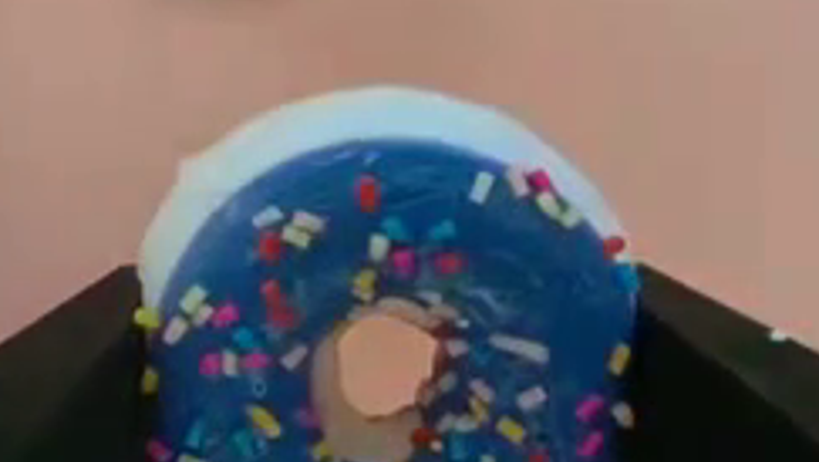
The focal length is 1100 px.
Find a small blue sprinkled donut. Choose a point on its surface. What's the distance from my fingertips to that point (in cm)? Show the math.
Where the fingertips would meet: at (389, 321), depth ≈ 11.0 cm
Small blue sprinkled donut: at (382, 204), depth ≈ 9.0 cm
Forward = object depth - fingertip depth = 9.0 - 11.0 = -2.0 cm
Right of the fingertips ≈ -0.2 cm
Down from the fingertips ≈ -1.3 cm
Distance = sqrt(forward^2 + right^2 + down^2) = sqrt((-2.0)^2 + (-0.2)^2 + (-1.3)^2) = 2.4 cm
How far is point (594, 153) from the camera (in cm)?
13.4
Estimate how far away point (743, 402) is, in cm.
7.7
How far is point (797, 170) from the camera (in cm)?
13.3
